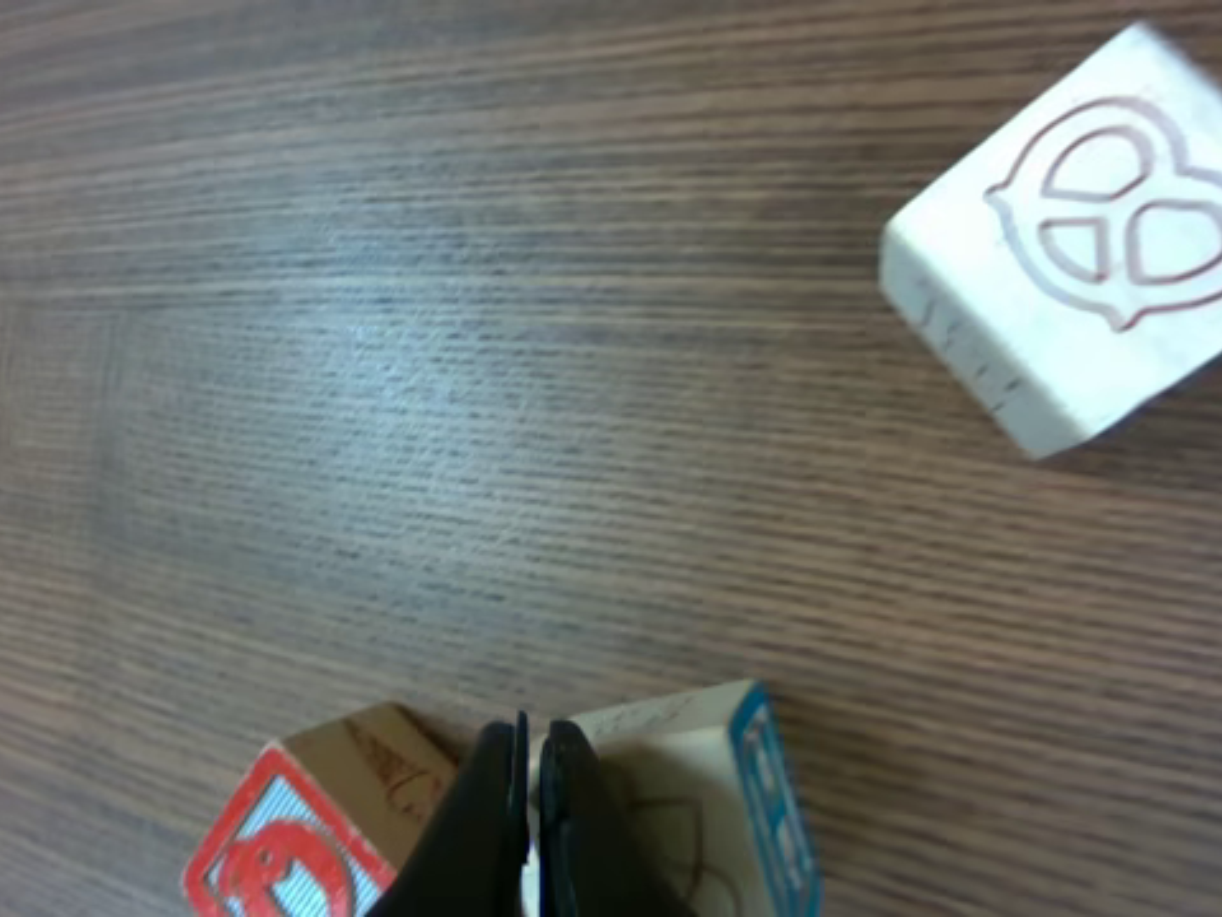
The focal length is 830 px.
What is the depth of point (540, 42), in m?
0.141
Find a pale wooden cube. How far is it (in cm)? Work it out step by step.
Location: (1131, 227)
Edge pixels: (1013, 117), (1207, 360)
Apparent size = sqrt((1207 - 1013)^2 + (360 - 117)^2) = 311 px
Actual size ≈ 3.0 cm
Distance from the camera = focal length * actual size / apparent size = 830 * 3.0 / 311 = 8.0 cm
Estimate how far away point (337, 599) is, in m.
0.150
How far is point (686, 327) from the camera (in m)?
0.128
